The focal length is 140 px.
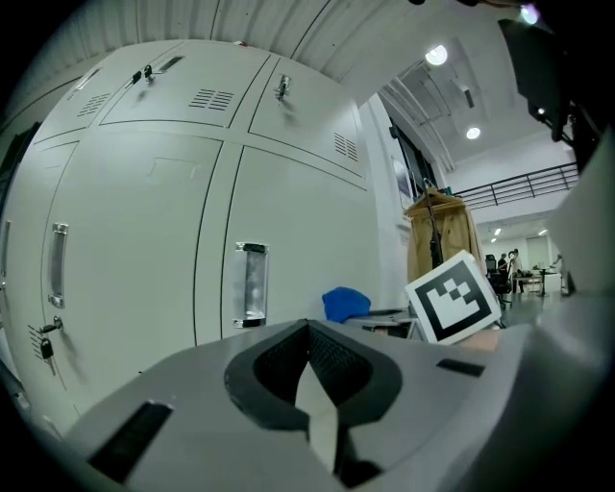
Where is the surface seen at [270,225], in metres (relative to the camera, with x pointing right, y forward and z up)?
(-0.048, 0.189, 0.029)

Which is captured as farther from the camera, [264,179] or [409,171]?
[409,171]

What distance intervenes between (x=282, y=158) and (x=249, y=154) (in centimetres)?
5.4

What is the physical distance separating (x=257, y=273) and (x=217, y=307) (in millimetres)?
62

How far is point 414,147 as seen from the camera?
3287mm

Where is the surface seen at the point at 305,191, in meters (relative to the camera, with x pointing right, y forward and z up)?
(-0.002, 0.222, 0.089)

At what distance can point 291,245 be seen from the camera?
0.658 feet

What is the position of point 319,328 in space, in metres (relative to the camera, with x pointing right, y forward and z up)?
(0.009, 0.094, -0.057)

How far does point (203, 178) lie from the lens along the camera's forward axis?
0.15 m

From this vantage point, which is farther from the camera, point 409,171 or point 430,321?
point 409,171

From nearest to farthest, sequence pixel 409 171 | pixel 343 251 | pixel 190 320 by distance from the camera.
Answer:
pixel 190 320
pixel 343 251
pixel 409 171

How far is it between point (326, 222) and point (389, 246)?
1109 millimetres

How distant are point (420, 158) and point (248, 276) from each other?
545.3 centimetres

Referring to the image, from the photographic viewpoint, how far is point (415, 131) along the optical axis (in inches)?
109.33

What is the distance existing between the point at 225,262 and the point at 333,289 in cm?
15.8

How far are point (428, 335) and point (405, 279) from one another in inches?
57.26

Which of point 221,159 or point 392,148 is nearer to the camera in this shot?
point 221,159

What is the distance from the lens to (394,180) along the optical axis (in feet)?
4.32

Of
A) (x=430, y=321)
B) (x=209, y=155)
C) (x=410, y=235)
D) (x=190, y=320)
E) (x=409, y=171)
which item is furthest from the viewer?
(x=409, y=171)

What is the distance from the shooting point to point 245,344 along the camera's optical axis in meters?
0.07

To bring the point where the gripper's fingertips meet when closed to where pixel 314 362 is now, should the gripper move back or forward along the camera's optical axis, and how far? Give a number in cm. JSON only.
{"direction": "back", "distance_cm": 1.9}

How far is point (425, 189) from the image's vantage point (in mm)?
769

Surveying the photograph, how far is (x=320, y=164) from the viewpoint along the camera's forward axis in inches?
9.66

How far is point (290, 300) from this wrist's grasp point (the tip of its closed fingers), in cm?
8.8

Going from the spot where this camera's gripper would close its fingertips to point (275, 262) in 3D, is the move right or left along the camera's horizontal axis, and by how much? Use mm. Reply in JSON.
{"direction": "left", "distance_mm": 49}

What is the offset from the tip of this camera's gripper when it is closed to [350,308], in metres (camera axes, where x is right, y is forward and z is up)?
(0.054, 0.083, -0.035)

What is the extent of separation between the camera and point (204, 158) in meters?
0.15
